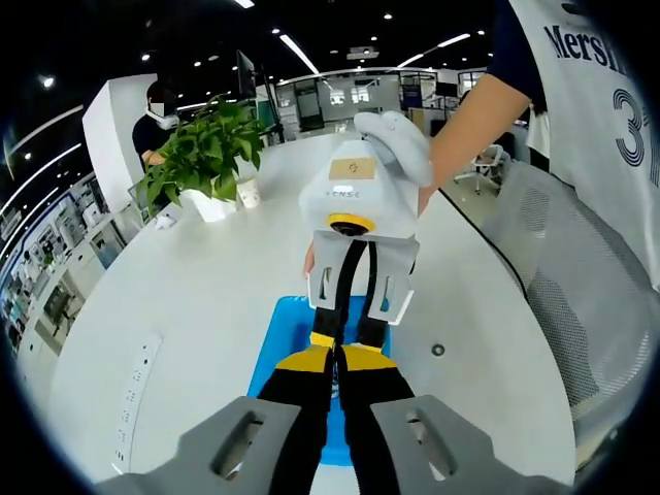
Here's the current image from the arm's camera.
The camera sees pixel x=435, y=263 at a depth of 0.312 m.
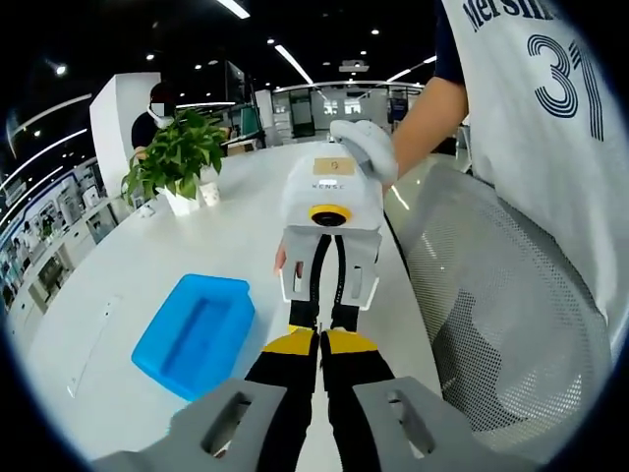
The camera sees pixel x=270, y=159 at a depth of 1.158 m.
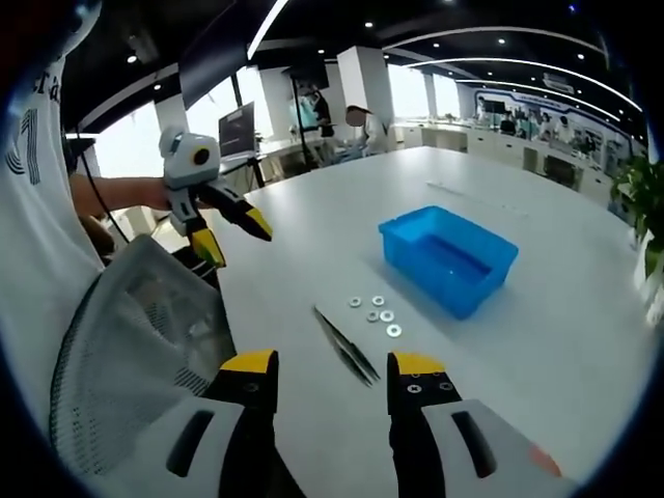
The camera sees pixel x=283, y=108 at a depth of 3.447 m.
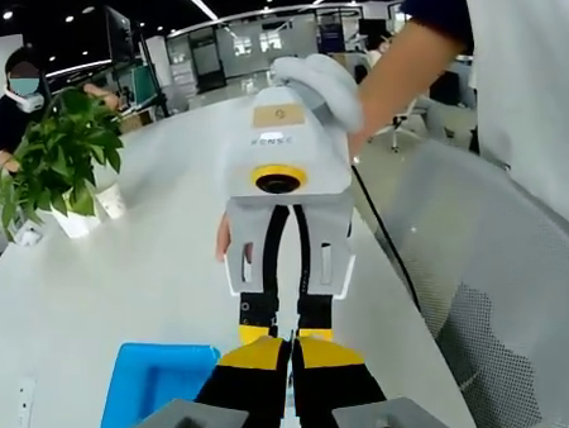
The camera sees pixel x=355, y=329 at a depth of 0.266 m.
